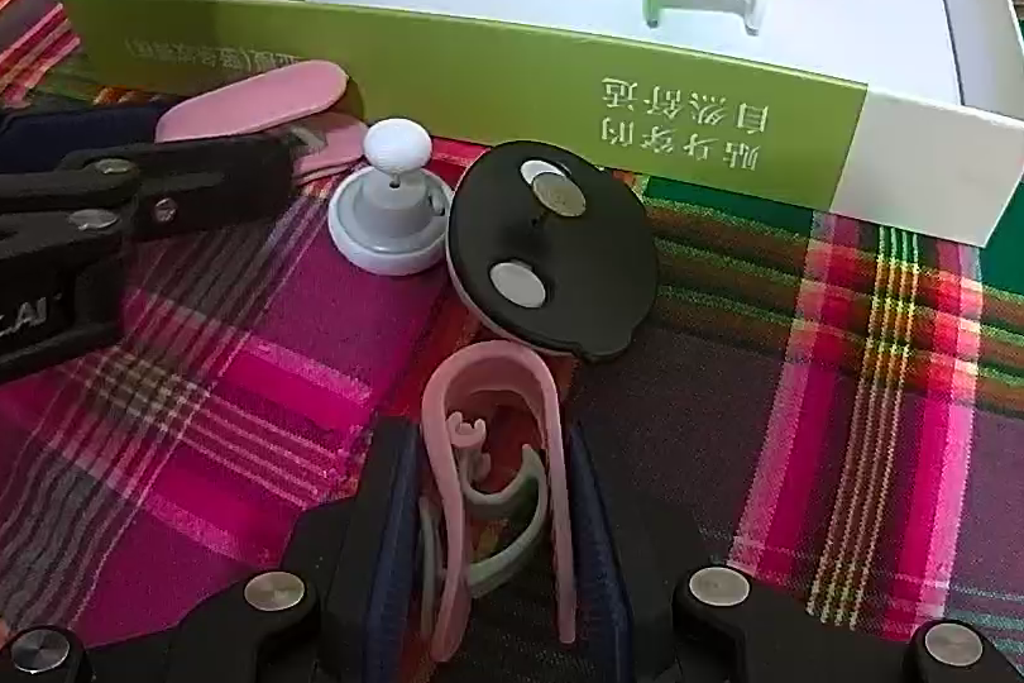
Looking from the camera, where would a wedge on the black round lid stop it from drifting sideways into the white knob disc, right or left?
Left
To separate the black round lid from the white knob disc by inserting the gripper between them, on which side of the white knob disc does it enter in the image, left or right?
Right
